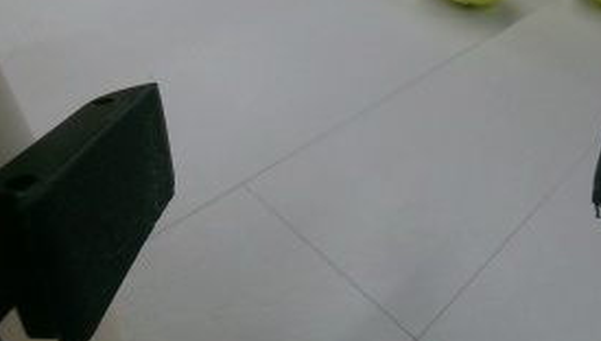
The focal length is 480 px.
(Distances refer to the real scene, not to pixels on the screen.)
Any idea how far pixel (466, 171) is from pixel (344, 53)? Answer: About 10.7 cm
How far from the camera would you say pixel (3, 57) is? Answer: About 26.2 cm
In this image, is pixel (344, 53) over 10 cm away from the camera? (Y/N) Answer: Y
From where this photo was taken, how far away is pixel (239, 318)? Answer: About 15.2 cm
